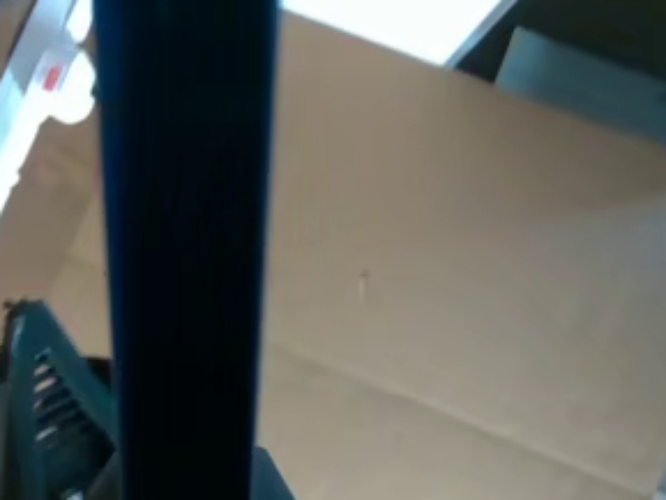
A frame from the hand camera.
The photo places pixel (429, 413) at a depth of 98.6 cm.
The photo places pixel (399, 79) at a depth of 101.9 cm.
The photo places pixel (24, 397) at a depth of 21.6 cm.
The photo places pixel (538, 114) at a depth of 103.1 cm.
